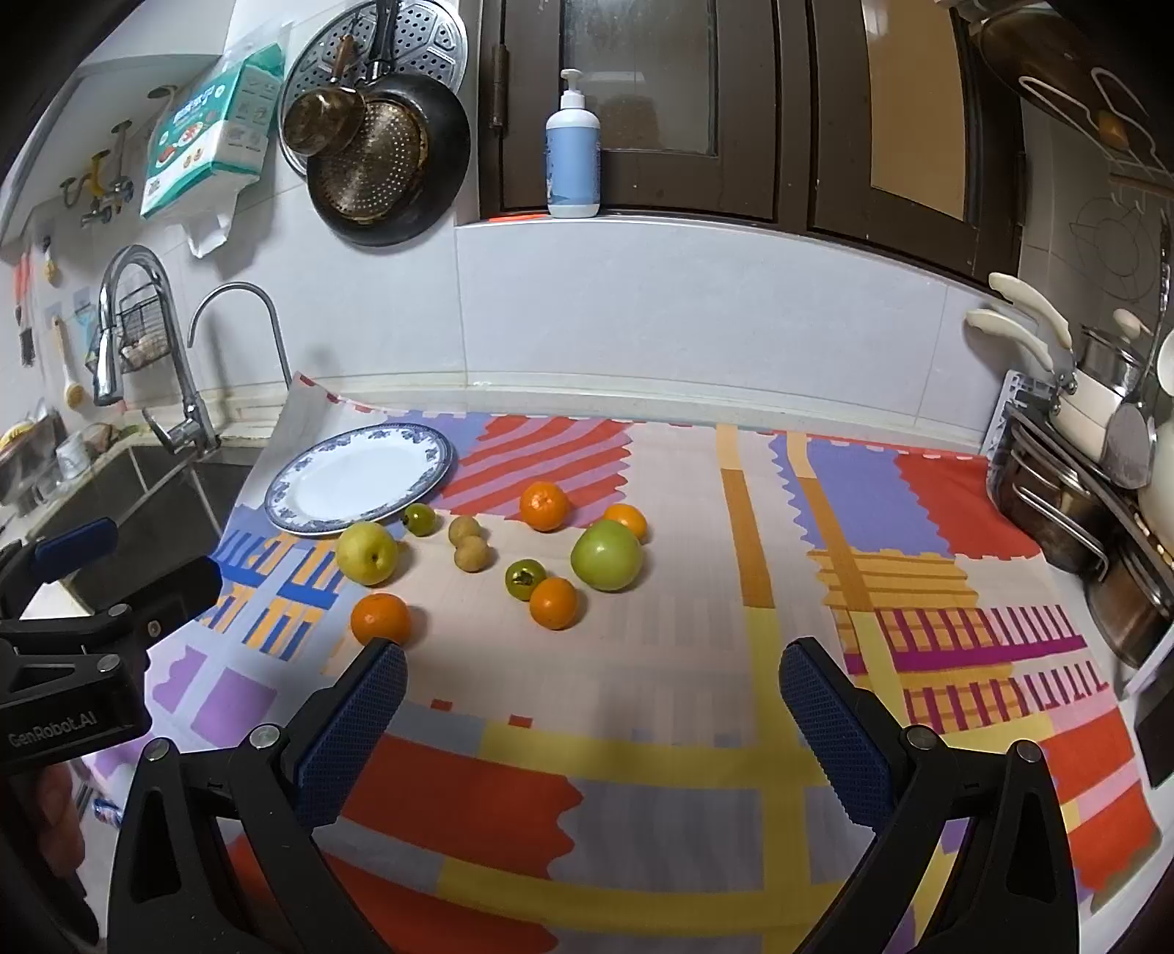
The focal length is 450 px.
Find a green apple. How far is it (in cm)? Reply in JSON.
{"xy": [605, 558], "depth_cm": 30.4}
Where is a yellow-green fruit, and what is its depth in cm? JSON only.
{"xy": [462, 528], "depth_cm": 35.1}
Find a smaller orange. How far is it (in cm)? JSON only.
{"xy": [381, 614], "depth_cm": 26.1}
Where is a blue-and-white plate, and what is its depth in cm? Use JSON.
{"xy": [368, 472], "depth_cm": 45.8}
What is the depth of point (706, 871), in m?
0.163
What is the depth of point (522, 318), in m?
0.493
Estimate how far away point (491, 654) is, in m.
0.278
